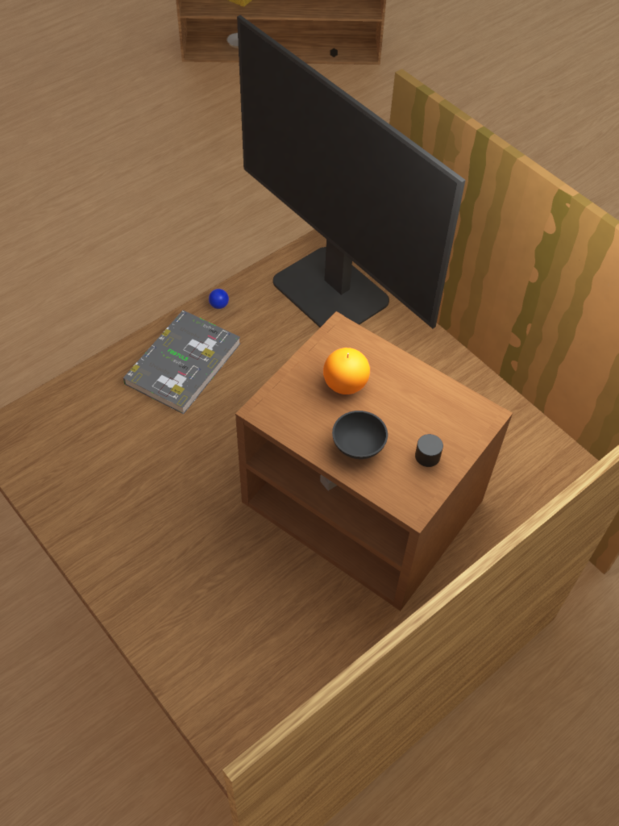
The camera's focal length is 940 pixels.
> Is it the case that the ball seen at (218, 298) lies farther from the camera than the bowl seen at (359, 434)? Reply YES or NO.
YES
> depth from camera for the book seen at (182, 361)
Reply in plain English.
That's 189 centimetres.
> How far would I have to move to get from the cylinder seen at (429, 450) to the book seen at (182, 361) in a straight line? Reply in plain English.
Looks like 65 centimetres.
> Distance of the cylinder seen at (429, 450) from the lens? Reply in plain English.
About 143 centimetres.
